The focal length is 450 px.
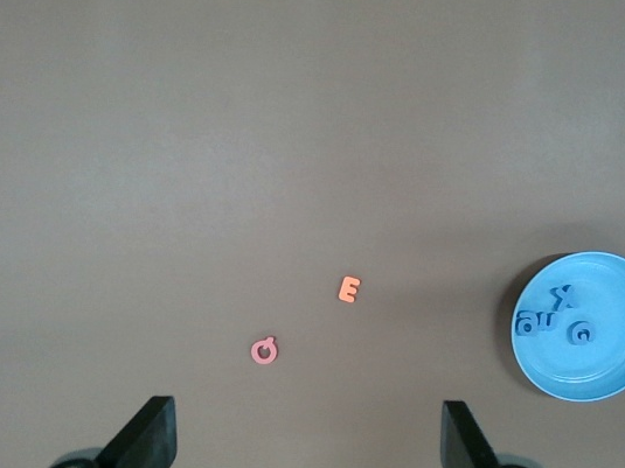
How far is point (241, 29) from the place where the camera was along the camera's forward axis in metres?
0.572

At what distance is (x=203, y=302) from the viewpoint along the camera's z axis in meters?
0.600

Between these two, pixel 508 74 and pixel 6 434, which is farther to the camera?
pixel 6 434

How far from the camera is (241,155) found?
58.3 centimetres

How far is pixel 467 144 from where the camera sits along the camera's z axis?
0.570m

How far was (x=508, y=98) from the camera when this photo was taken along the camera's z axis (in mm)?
564

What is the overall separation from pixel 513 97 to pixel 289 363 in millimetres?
450

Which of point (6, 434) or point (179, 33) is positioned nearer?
point (179, 33)

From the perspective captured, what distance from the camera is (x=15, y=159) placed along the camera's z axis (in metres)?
0.595

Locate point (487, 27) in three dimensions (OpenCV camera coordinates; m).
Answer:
(0.218, -0.258, 0.559)

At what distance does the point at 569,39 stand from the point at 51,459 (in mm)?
879

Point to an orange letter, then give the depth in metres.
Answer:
(348,287), 0.583 metres

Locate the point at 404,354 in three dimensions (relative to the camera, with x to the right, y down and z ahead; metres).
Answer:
(0.123, 0.161, 0.593)

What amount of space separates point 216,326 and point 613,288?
0.525 meters

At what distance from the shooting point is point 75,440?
2.038 feet

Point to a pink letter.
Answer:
[265, 351]

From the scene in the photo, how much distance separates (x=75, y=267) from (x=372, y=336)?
1.307 feet

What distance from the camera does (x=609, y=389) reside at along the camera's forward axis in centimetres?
56.3
